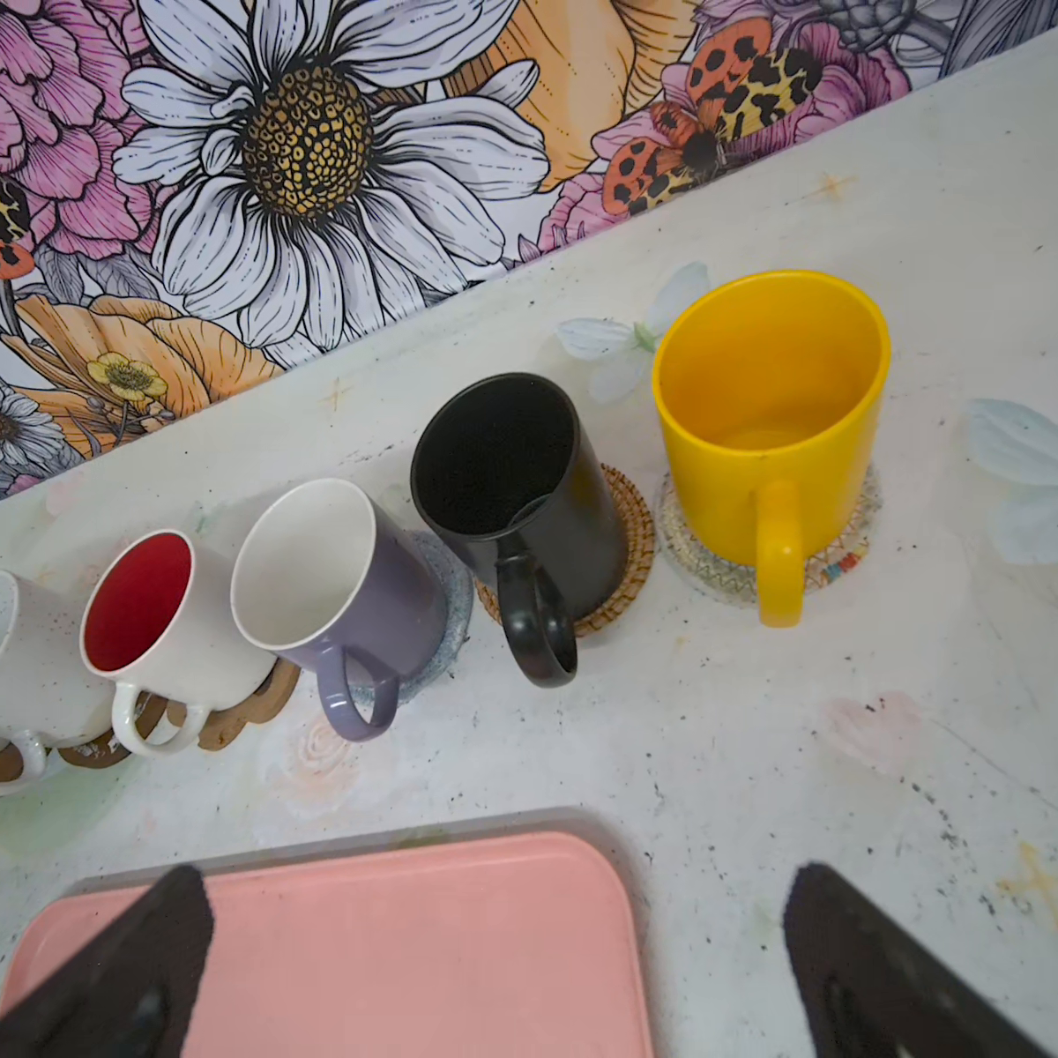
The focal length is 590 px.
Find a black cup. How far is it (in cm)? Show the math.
Location: (557, 545)
Endpoints: (455, 396), (594, 609)
Span in pixels = sqrt((594 - 455)^2 + (609 - 396)^2) = 254 px
Physical span ≈ 12.1 cm
Depth = focal length * physical span / span in pixels = 590 * 12.1 / 254 = 28.1 cm
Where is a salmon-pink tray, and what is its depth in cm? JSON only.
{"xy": [446, 949], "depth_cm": 27.5}
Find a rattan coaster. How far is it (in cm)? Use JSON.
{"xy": [646, 553], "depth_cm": 31.8}
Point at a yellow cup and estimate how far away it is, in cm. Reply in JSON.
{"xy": [775, 354], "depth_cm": 26.0}
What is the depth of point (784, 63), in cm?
39.2
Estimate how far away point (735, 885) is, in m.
0.244
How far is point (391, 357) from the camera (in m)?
0.485
